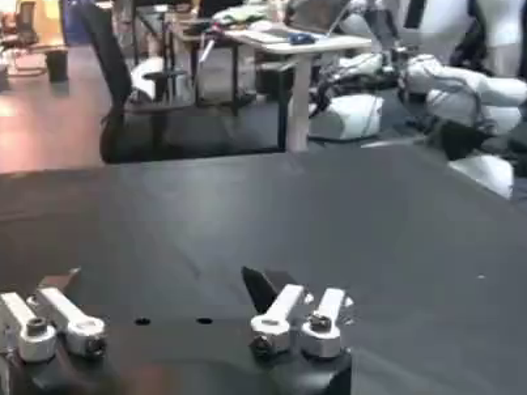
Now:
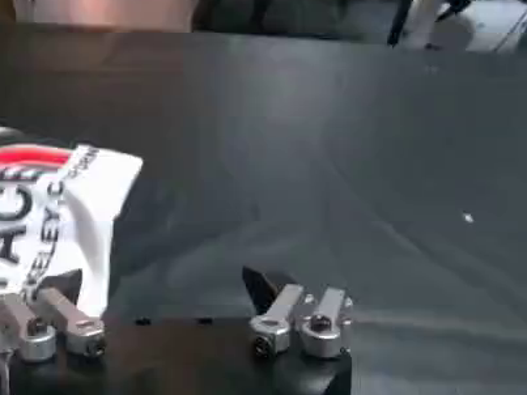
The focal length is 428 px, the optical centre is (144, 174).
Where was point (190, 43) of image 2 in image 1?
[84, 180]
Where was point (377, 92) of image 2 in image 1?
[257, 200]
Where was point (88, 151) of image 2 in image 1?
out of view
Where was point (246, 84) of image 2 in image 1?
[139, 212]
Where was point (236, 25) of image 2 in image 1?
[140, 146]
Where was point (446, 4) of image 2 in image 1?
[313, 104]
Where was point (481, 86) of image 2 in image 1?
[342, 180]
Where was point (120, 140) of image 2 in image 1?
hidden
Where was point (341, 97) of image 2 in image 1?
[227, 210]
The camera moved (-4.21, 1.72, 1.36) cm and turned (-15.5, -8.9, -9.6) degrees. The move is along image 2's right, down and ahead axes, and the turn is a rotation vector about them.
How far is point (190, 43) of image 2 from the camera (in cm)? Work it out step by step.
In image 1: (84, 180)
Lens distortion: small
With the camera's turn undone = (84, 180) rotated by (15.5, 8.9, 9.6) degrees = (160, 58)
Shift in x = 160 - 190 = -30 px
Pixels from centre = 160 - 144 = 16 px
Depth = (focal length × move right - pixels from centre × move ahead) / shift = (428 × (-4.21) - 16 × 1.36) / (-30) = (-1801.88 - 21.76) / (-30) = -1823.64 / (-30) = 60.8 cm
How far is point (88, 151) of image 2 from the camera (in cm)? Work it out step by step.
In image 1: out of view, so can't triangulate
Depth by eye ≈ 37.8 cm
